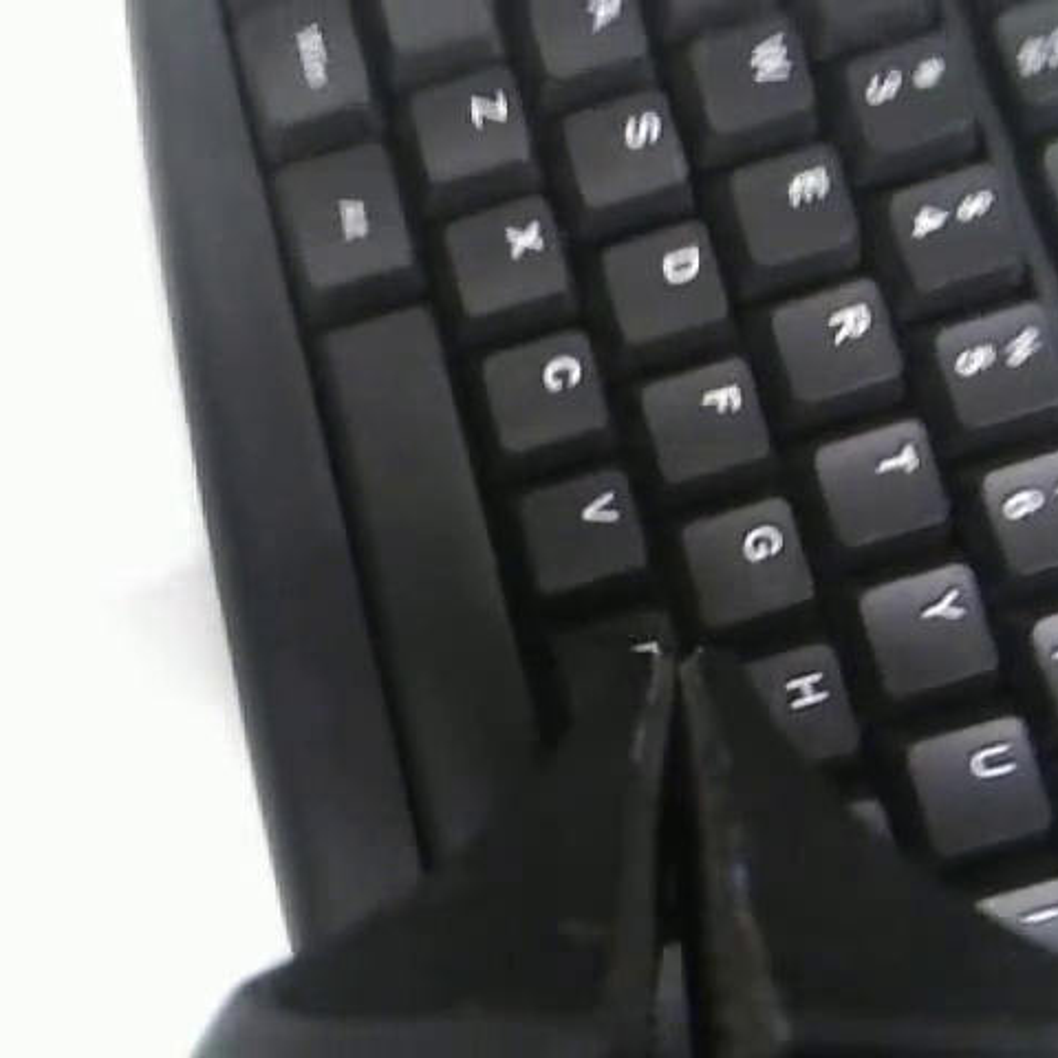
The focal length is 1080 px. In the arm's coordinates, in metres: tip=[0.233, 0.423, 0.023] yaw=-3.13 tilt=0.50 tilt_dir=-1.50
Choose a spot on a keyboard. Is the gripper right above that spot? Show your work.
Keyboard: pixel (836, 340)
Spot straight below the gripper: (674, 774)
Gap right in the image ≈ 0.021 m
Gap up in the image ≈ 0.055 m
Image right, in the arm's axes = (cos(yaw), sin(yaw)) = (cos(-3.13), sin(-3.13)) = (-1.000, -0.012)
Image up, in the arm's axes = (-sin(yaw), cos(yaw)) = (0.012, -1.000)
Move = gap right × image right + gap up × image up = 0.021 × (-1.000, -0.012) + 0.055 × (0.012, -1.000) = (-0.020, -0.055) m
New position = tip + move = (0.233, 0.423) + (-0.020, -0.055) = (0.213, 0.368) m
Length of the move = √((-0.020)² + (-0.055)²) = 0.059 m
Lined up (within 0.02 m)? 0.059 ≥ 0.02, so no
